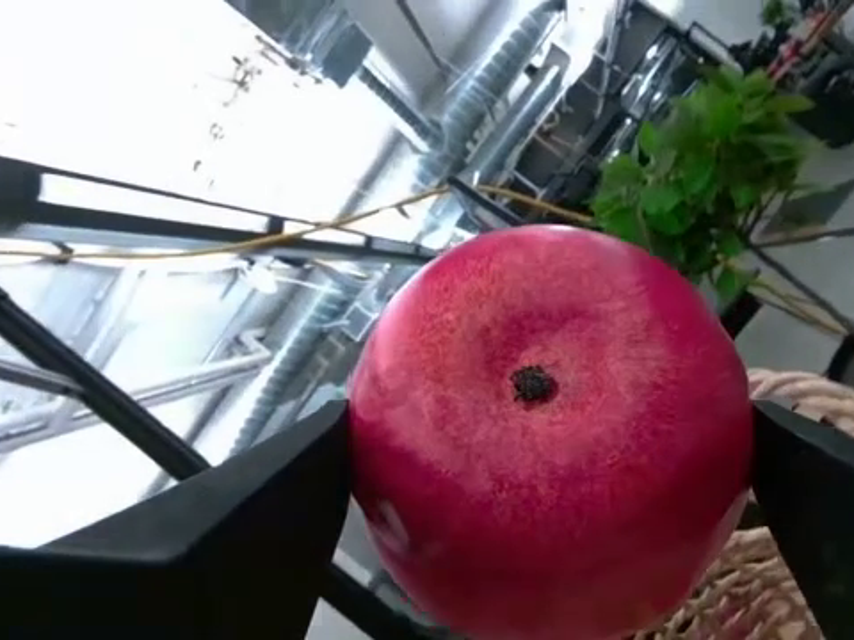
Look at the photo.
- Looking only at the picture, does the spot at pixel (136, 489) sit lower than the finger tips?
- yes
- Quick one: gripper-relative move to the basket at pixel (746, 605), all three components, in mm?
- right 151 millimetres / down 252 millimetres / forward 195 millimetres
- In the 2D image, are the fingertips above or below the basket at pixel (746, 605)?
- above
